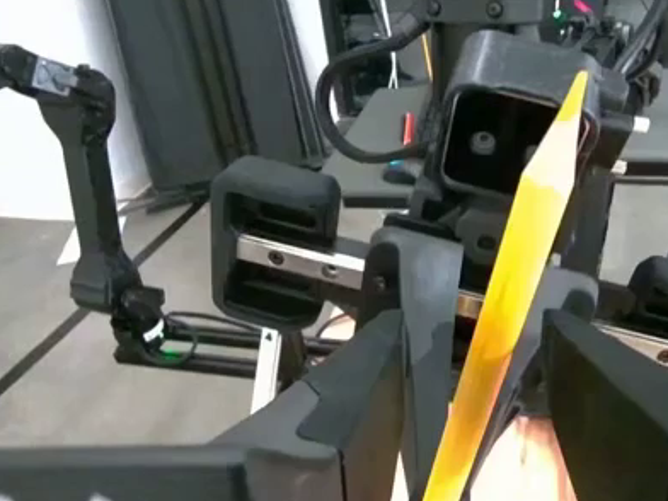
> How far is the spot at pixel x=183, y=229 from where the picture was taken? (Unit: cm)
Around 314.5 centimeters.
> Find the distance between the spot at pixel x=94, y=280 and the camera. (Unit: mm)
The spot at pixel x=94, y=280 sits about 815 millimeters away.
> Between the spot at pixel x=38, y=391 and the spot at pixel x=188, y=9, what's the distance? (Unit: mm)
1862 millimeters or so.
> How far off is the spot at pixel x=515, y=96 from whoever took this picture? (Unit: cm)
Estimated at 16.2 centimeters.
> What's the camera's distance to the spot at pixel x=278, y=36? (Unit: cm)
Approximately 302.7 centimeters.
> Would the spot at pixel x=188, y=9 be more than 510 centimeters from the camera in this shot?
no
